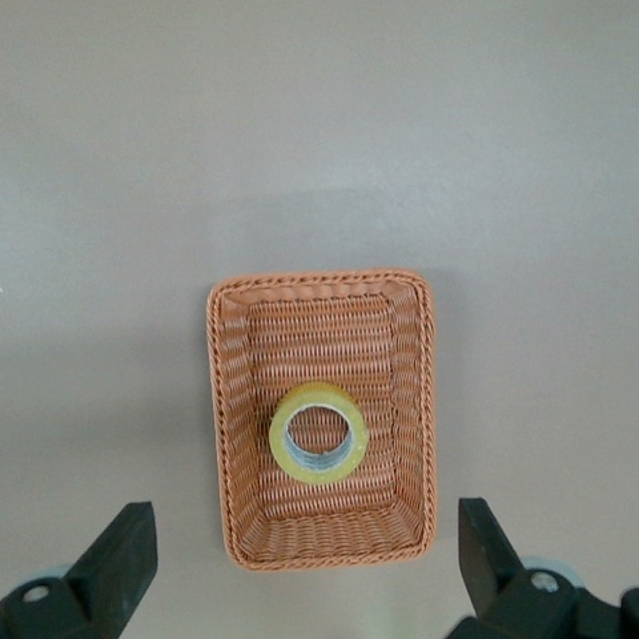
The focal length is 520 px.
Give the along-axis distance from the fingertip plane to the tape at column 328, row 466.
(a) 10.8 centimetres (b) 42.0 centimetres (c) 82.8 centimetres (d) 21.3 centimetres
b
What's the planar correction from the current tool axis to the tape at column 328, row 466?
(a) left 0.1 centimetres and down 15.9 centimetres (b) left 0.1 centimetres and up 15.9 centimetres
a
